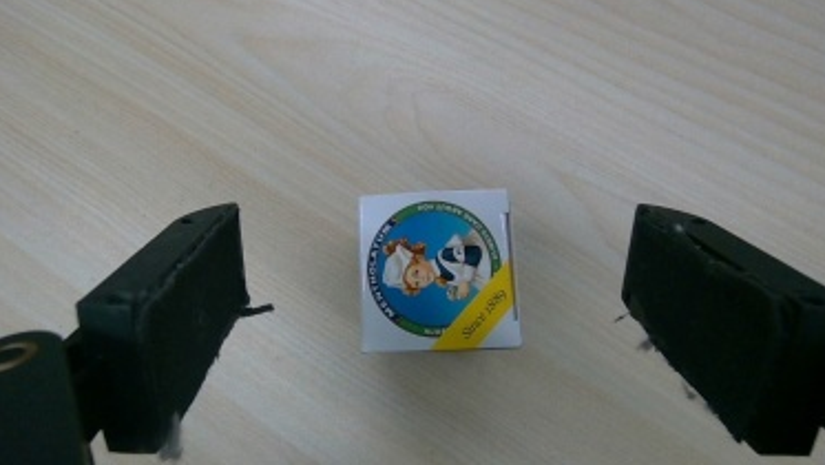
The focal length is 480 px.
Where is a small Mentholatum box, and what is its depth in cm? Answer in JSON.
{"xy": [436, 273], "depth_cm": 13.4}
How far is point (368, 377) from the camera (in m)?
0.19
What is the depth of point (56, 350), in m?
0.06
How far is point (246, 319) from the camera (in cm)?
19.9
